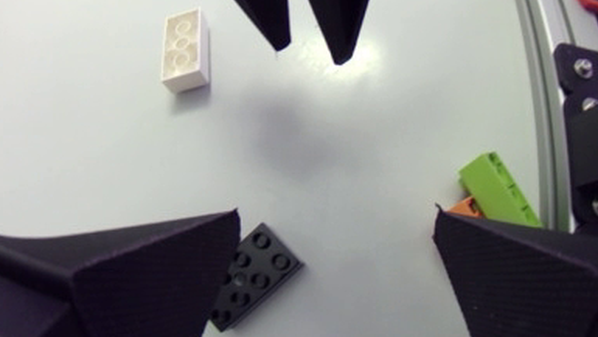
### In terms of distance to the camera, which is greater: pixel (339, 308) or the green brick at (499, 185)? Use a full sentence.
Of pixel (339, 308) and the green brick at (499, 185), the camera is farther from pixel (339, 308).

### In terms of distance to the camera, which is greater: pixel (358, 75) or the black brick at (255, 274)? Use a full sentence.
Of pixel (358, 75) and the black brick at (255, 274), the camera is farther from pixel (358, 75).

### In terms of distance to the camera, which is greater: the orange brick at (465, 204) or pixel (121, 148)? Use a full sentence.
Of the orange brick at (465, 204) and pixel (121, 148), the camera is farther from pixel (121, 148).

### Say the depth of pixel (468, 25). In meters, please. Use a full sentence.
The camera depth at pixel (468, 25) is 0.235 m.

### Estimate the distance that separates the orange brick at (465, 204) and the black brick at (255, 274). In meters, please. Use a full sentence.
The direct distance between the orange brick at (465, 204) and the black brick at (255, 274) works out to 0.123 m.

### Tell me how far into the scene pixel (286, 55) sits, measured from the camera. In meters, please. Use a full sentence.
Pixel (286, 55) has a depth from the camera of 0.250 m.

